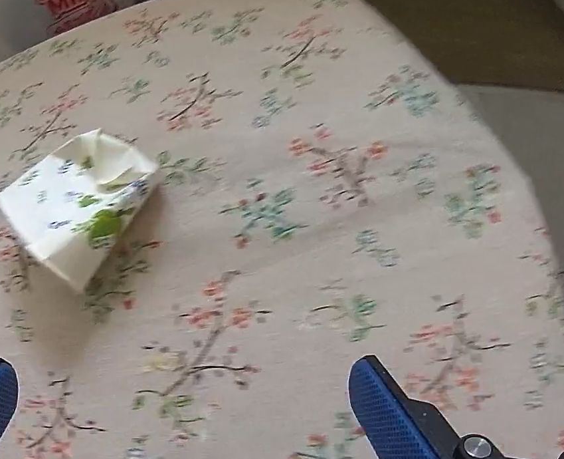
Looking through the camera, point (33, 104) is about 0.290 m away.
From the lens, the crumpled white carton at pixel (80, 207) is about 0.198 m away.
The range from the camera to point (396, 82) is 0.253 m.
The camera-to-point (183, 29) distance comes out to 0.306 m.
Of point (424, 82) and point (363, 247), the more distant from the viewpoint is point (424, 82).
